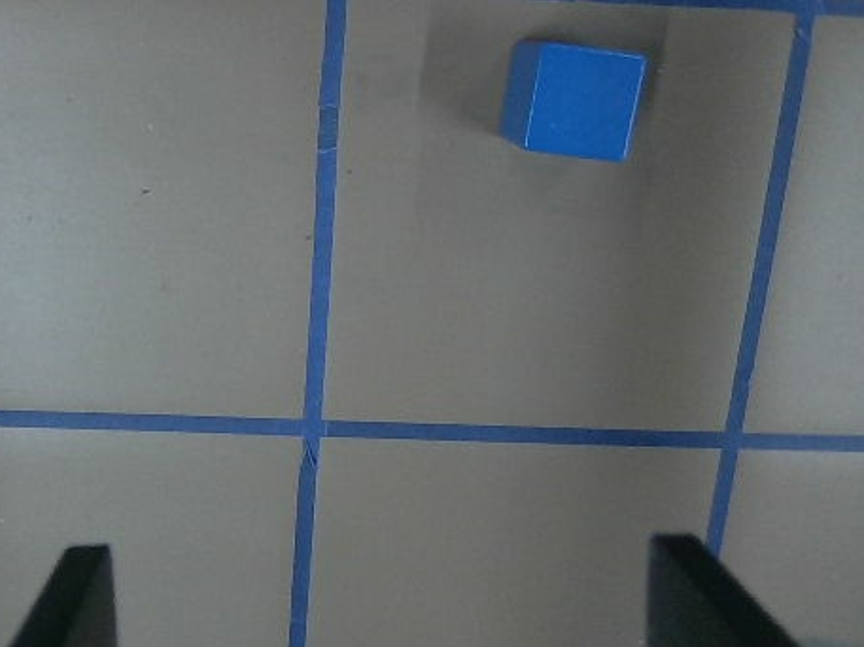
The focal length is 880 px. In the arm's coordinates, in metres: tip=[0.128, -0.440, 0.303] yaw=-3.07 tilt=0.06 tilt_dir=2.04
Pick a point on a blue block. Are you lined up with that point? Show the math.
Blue block: pixel (573, 95)
Going straight down, the gripper lands at: (318, 252)
Gap right in the picture ≈ 0.116 m
Gap up in the picture ≈ 0.079 m
Picture right, in the arm's axes = (cos(yaw), sin(yaw)) = (cos(-3.07), sin(-3.07)) = (-0.997, -0.072)
Picture up, in the arm's axes = (-sin(yaw), cos(yaw)) = (0.072, -0.997)
Move = gap right × picture right + gap up × picture up = 0.116 × (-0.997, -0.072) + 0.079 × (0.072, -0.997) = (-0.110, -0.087) m
Goal = tip + move = (0.128, -0.440) + (-0.110, -0.087) = (0.018, -0.527) m
Length of the move = √((-0.110)² + (-0.087)²) = 0.140 m
Lined up (within 0.02 m)? 0.140 ≥ 0.02, so no
